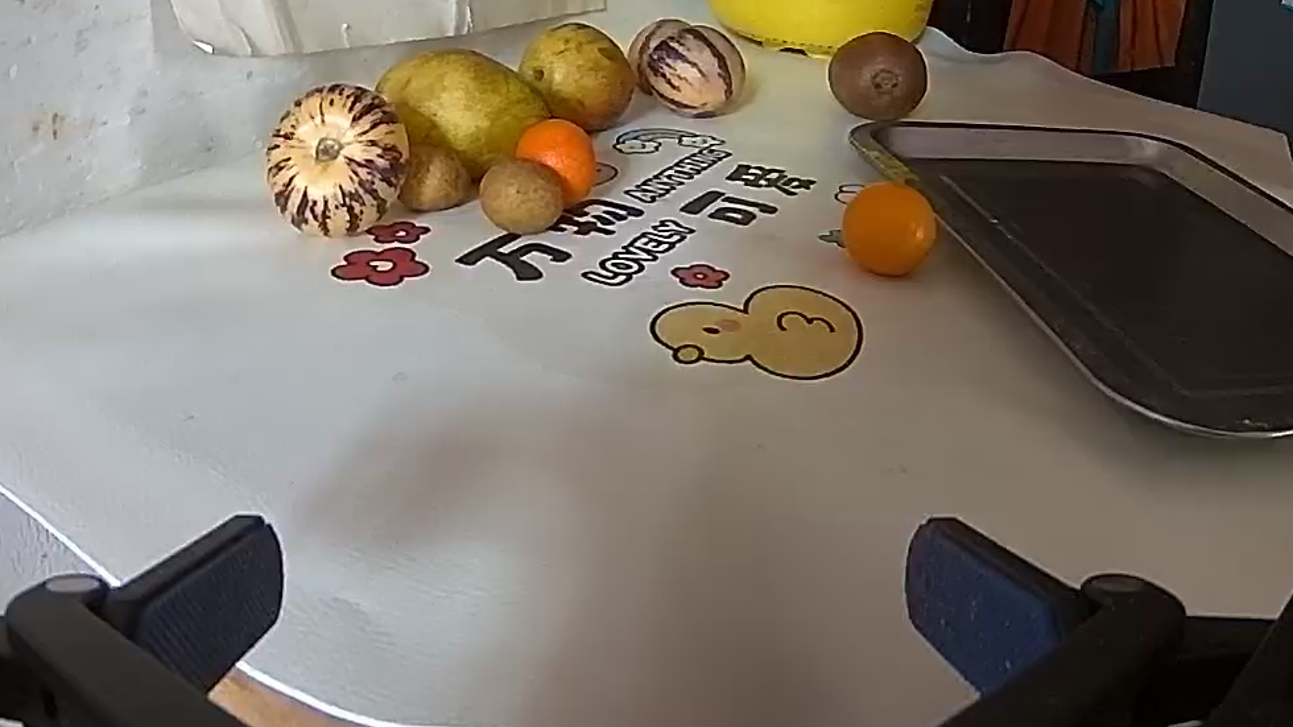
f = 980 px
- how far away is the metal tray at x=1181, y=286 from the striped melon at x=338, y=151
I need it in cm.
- I get 31.3 centimeters.
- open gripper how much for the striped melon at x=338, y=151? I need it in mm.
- 48 millimeters wide.
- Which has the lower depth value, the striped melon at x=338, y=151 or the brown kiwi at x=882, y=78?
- Should be the striped melon.
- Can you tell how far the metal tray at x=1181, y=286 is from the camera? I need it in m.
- It's 0.328 meters away.
